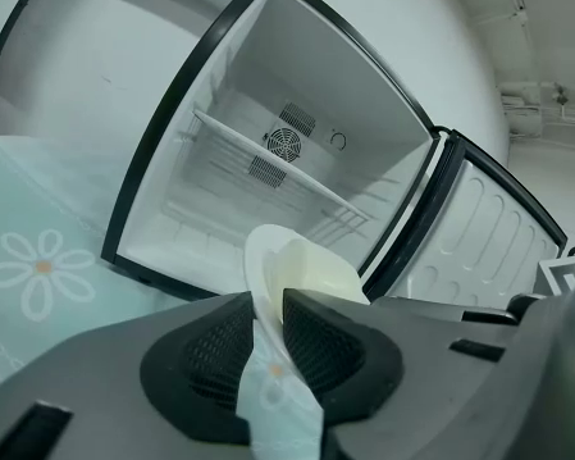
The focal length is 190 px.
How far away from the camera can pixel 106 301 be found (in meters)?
0.213

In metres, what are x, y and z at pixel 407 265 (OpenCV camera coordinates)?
(0.202, 0.066, 0.305)

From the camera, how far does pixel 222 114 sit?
34.5 centimetres

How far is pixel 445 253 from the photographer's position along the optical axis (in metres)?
0.292

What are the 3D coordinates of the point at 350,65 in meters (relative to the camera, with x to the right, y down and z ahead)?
(0.102, -0.245, 0.225)

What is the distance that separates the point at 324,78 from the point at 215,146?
26.0 centimetres

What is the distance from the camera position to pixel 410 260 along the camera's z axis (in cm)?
30.3

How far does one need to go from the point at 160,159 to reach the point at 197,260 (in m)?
0.178

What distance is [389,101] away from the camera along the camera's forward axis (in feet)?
0.861

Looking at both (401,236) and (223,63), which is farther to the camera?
(401,236)

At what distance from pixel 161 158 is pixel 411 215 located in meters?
0.381

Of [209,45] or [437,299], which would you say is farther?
[437,299]

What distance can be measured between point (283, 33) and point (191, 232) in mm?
388

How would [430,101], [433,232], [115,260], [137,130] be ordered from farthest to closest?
[430,101] > [137,130] > [433,232] > [115,260]

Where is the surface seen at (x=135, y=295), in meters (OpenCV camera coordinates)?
(-0.220, 0.106, 0.239)

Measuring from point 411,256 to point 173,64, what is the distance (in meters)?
0.927

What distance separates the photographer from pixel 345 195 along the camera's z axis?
44.5 cm

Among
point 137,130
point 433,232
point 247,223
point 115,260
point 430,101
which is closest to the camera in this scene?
point 115,260

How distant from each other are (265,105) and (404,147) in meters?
0.308

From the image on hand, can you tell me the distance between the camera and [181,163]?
0.319m

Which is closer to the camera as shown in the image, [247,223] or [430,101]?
[247,223]

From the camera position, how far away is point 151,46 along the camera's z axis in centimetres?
42.4

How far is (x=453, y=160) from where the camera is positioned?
0.261 metres
